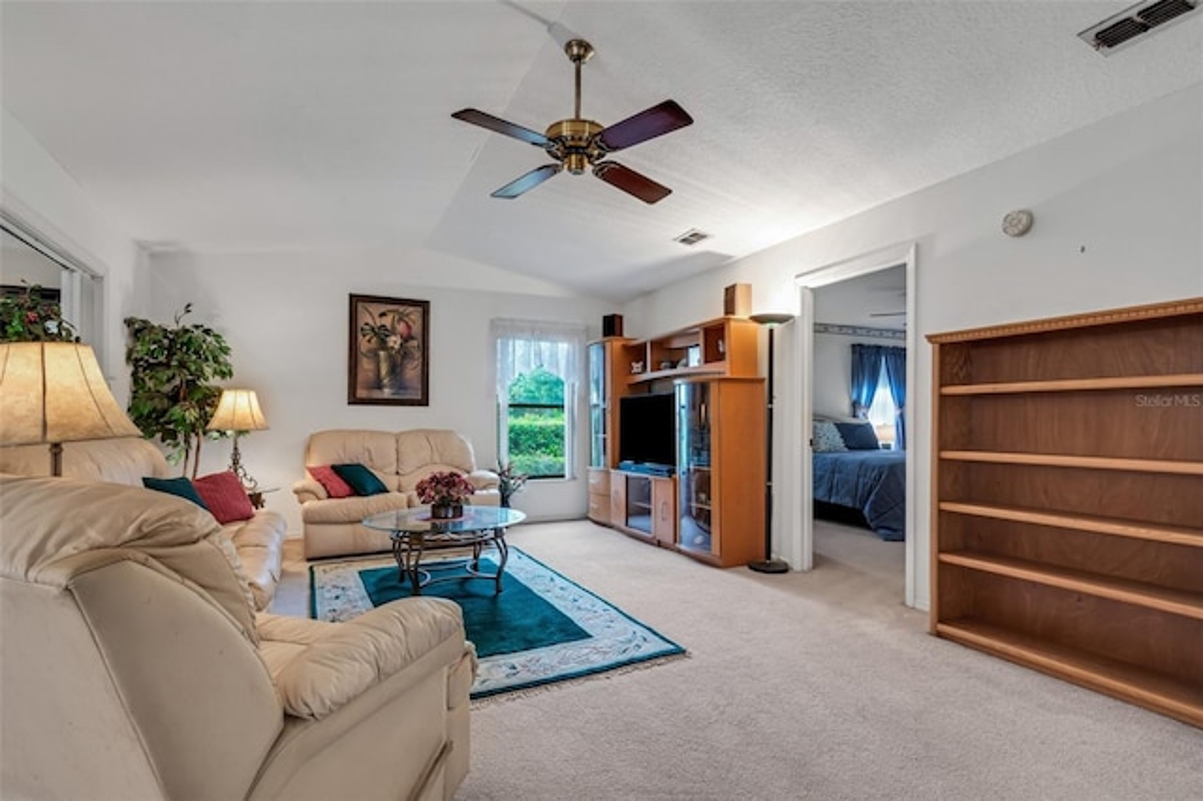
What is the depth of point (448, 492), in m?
3.953
